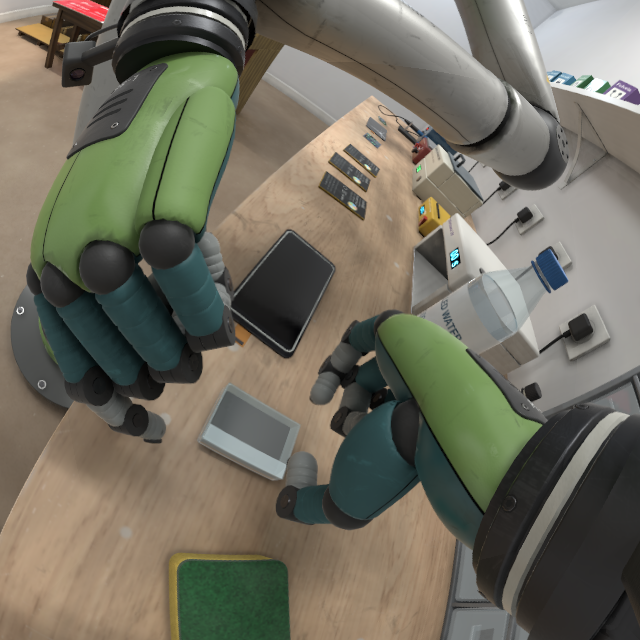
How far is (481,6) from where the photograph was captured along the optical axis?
202 millimetres

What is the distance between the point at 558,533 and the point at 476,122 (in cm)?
24.5

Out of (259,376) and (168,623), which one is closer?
(168,623)

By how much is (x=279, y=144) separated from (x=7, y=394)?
2.216m

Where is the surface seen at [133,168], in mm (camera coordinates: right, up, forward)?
(-52, 42, 74)

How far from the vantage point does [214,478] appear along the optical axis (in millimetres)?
188

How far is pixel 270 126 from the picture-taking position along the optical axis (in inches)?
87.65

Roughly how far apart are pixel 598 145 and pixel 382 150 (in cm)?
63.0

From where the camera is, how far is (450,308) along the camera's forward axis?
280 millimetres

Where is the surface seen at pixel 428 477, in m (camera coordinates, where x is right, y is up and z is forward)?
(0.029, -0.042, 0.077)

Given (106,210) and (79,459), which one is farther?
(79,459)

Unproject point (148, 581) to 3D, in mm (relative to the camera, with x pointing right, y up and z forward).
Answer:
(-99, -150, 129)

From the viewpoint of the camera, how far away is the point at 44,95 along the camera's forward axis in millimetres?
1062

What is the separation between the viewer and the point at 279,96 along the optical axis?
8.854ft

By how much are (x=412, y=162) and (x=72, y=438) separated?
101.2cm

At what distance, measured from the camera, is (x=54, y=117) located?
3.493 feet

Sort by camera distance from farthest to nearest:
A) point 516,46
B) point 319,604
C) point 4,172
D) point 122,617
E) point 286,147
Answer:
point 286,147 > point 4,172 > point 516,46 > point 319,604 > point 122,617

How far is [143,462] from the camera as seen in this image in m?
0.166

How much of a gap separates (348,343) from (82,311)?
0.137m

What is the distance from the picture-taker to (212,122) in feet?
0.275

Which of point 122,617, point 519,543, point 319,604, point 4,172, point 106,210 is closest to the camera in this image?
point 519,543

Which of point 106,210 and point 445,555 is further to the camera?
point 445,555

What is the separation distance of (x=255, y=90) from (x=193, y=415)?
3179 millimetres
